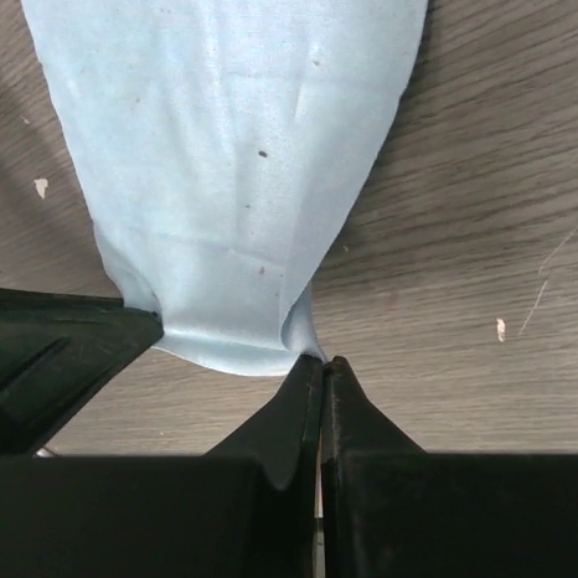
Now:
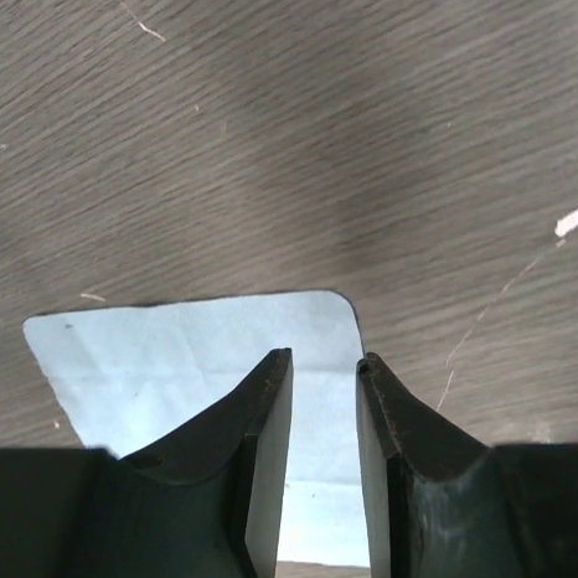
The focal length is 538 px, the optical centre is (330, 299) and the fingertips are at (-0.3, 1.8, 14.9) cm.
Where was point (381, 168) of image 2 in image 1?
[480, 15]
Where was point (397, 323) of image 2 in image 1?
[485, 217]
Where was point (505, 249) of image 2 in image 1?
out of view
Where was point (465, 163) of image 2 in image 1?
out of view
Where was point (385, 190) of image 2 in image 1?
[482, 45]
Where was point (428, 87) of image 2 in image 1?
out of view
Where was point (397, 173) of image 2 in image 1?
[499, 21]
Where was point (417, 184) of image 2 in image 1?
[524, 35]
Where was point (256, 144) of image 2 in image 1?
out of view
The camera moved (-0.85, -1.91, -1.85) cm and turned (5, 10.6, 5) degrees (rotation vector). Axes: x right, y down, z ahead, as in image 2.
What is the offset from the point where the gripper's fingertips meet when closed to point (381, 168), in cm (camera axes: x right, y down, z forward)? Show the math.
Same point in image 1: (480, 15)
Lens distortion: small
With the camera's turn undone = (480, 15) rotated by (-5, -10.6, -5) degrees = (352, 73)
Shift in y = 73 - 168 = -95 px
Pixels from centre = 73 - 299 = -226 px
Depth = (focal length × move down - pixels from centre × move ahead) / shift = (538 × (-1.91) - (-226) × (-1.85)) / (-95) = (-1027.58 - 418.1) / (-95) = -1445.68 / (-95) = 15.2 cm
Right of the camera = (x - centre x) × depth / focal length = (381 - 330) × 15.2 / 538 = 1.4 cm
Down from the camera = (y - centre y) × depth / focal length = (168 - 299) × 15.2 / 538 = -3.7 cm
From the fingertips = (right, down, depth) - fingertips = (1.4, -3.7, 15.2) - (-0.3, 1.8, 14.9) = (1.7, -5.5, 0.3) cm
If I closed now, would that point be between the fingertips? no
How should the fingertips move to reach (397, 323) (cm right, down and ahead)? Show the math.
Same point in image 1: (485, 217)
Lens distortion: small
With the camera's turn undone = (485, 217) rotated by (-5, -10.6, -5) degrees = (375, 258)
Shift in y = 258 - 323 = -65 px
Pixels from centre = 258 - 299 = -41 px
Depth = (focal length × move down - pixels from centre × move ahead) / shift = (538 × (-1.91) - (-41) × (-1.85)) / (-65) = (-1027.58 - 75.85) / (-65) = -1103.43 / (-65) = 17.0 cm
Right of the camera = (x - centre x) × depth / focal length = (397 - 330) × 17.0 / 538 = 2.1 cm
Down from the camera = (y - centre y) × depth / focal length = (323 - 299) × 17.0 / 538 = 0.8 cm
From the fingertips = (right, down, depth) - fingertips = (2.1, 0.8, 17.0) - (-0.3, 1.8, 14.9) = (2.4, -1.0, 2.1) cm
If I closed now, would that point be between the fingertips? no
